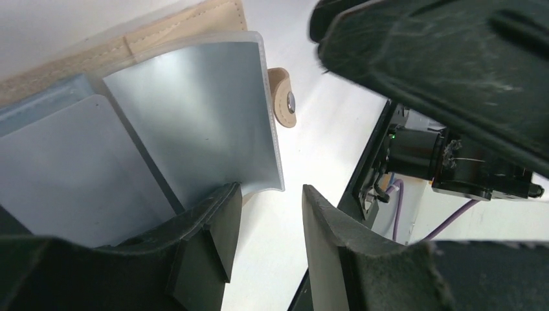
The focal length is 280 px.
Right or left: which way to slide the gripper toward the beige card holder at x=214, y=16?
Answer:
Left
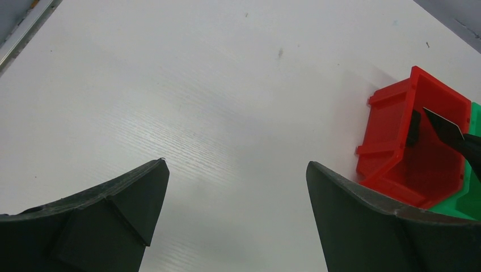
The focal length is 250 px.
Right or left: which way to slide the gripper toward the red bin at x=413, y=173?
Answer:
Right
